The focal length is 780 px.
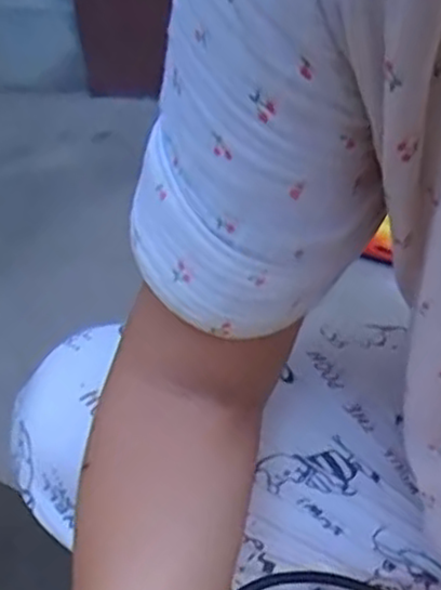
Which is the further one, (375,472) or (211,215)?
(375,472)

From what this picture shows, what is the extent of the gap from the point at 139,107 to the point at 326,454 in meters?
1.183

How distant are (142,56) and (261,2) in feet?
4.423

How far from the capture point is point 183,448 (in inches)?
13.38

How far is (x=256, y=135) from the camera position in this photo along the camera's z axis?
0.253m

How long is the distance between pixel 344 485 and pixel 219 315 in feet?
0.535

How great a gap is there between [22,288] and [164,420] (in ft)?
2.837

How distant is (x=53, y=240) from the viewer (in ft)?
4.072

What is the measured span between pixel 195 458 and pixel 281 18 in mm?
189

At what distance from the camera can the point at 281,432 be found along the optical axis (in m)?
0.413

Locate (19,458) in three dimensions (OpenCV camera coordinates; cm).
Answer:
(-10.7, 8.8, 41.1)

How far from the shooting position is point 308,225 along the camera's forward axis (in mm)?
273

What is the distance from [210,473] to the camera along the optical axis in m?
0.343

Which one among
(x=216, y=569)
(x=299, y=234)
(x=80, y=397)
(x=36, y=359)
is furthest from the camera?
(x=36, y=359)

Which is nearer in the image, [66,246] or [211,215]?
[211,215]

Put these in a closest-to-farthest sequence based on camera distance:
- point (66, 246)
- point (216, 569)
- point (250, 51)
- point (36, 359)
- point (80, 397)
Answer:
point (250, 51) → point (216, 569) → point (80, 397) → point (36, 359) → point (66, 246)

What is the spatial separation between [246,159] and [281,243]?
0.034m

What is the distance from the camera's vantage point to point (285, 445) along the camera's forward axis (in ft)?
1.352

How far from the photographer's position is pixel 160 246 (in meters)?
0.297

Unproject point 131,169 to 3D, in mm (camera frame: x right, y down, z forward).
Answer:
(-154, -214, 1369)

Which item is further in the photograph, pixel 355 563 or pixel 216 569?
pixel 355 563

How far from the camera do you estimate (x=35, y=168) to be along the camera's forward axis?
54.83 inches

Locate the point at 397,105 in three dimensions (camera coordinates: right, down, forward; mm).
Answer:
(51, -54, 232)
